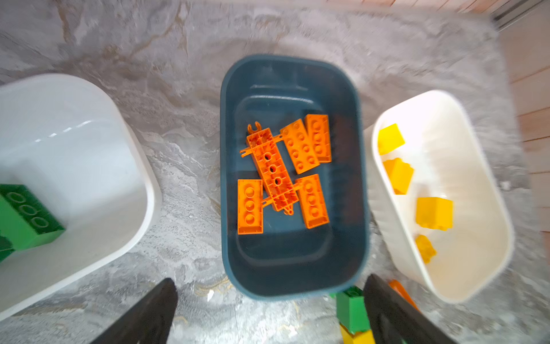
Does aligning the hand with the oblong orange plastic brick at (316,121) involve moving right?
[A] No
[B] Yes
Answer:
B
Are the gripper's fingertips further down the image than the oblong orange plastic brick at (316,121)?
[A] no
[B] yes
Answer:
B
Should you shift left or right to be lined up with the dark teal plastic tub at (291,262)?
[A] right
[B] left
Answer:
A
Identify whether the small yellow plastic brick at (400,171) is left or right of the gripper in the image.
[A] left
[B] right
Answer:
B
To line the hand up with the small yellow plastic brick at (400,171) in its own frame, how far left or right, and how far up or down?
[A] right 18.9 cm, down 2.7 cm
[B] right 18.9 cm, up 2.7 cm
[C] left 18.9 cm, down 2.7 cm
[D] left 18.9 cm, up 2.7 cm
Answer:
A
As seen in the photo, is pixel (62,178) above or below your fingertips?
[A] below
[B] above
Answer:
B
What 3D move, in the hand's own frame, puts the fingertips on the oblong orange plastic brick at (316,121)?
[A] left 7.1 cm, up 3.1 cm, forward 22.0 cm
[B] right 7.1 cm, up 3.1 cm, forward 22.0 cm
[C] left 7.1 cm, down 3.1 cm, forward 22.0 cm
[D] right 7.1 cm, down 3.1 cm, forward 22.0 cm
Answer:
B
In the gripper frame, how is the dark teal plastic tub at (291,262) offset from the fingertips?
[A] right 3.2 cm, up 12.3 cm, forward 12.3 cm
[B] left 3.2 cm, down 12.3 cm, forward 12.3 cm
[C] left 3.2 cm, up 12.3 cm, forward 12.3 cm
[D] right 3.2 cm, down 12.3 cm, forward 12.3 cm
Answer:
D
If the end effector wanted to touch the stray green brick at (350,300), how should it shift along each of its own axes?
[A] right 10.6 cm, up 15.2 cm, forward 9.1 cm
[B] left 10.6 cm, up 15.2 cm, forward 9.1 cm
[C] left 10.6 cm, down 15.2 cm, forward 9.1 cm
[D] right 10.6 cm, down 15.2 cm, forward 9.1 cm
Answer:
D
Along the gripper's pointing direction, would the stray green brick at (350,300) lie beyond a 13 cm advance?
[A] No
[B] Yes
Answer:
A
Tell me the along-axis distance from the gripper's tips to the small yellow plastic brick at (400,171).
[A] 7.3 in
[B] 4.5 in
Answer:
A
